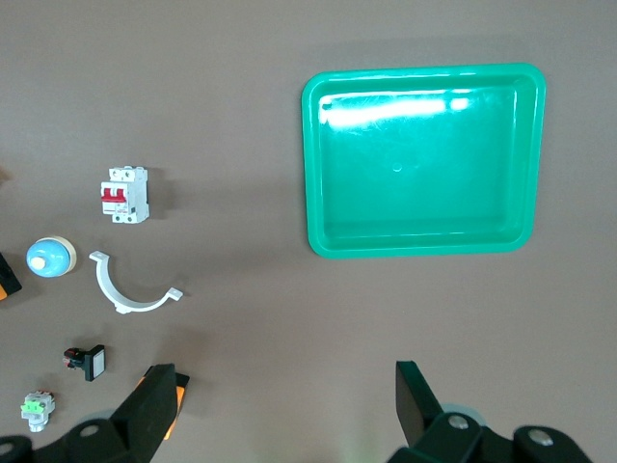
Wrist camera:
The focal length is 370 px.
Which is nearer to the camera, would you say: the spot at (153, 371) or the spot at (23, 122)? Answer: The spot at (153, 371).
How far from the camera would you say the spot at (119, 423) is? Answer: Roughly 112 millimetres.
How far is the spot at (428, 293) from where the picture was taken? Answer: Roughly 601 millimetres.
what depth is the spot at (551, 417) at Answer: Roughly 653 millimetres.
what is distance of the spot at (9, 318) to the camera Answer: Roughly 628 millimetres.
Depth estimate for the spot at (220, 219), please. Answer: Roughly 579 millimetres.
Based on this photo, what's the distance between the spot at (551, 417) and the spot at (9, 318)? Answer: Roughly 956 millimetres.
